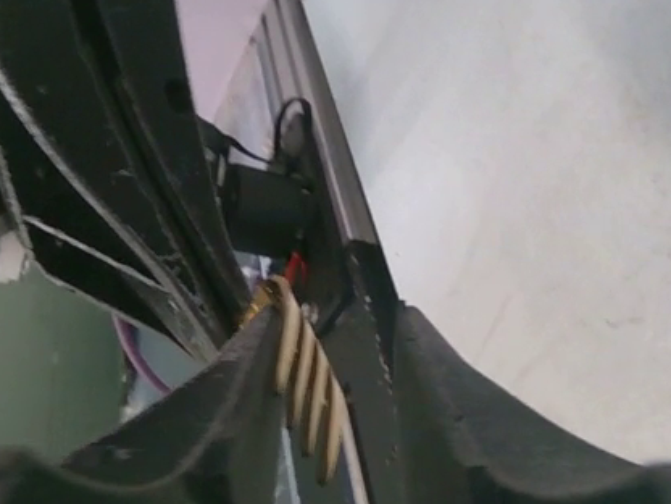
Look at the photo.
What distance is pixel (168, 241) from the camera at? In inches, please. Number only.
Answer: 6.9
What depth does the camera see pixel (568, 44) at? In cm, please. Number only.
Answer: 31.7
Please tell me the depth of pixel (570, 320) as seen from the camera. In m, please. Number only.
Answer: 0.285
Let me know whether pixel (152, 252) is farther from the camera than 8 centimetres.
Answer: Yes
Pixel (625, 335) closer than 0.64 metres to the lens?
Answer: Yes
